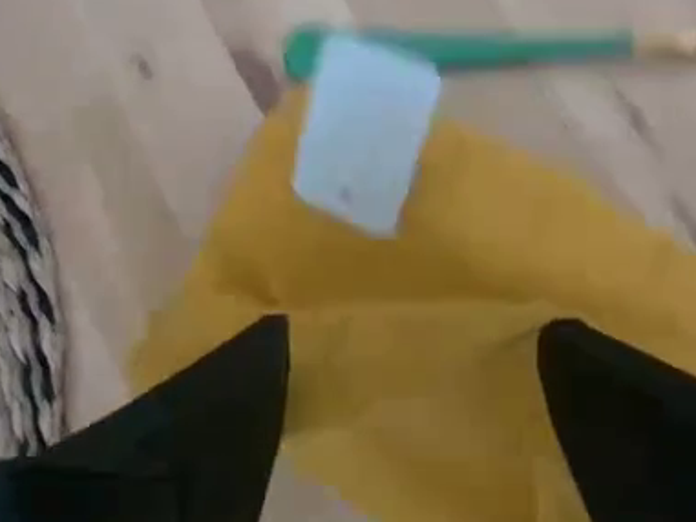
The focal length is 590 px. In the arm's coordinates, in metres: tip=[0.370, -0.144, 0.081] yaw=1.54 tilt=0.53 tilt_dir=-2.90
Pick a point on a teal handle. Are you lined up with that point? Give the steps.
Teal handle: pixel (452, 50)
Where the gripper would land: (425, 332)
Gap right in the picture ~ 0.010 m
Gap up in the picture ~ 0.093 m
Picture right, in the arm's axes = (cos(yaw), sin(yaw)) = (cos(1.54), sin(1.54)) = (0.031, 1.000)
Picture up, in the arm's axes = (-sin(yaw), cos(yaw)) = (-1.000, 0.031)
Move = gap right * picture right + gap up * picture up = 0.010 * (0.031, 1.000) + 0.093 * (-1.000, 0.031) = (-0.093, 0.013) m
Goal = tip + move = (0.370, -0.144) + (-0.093, 0.013) = (0.277, -0.131) m
Distance to move = sqrt((-0.093)**2 + 0.013**2) = 0.094 m
Lined up (within 0.02 m)? 0.094 >= 0.02, so no
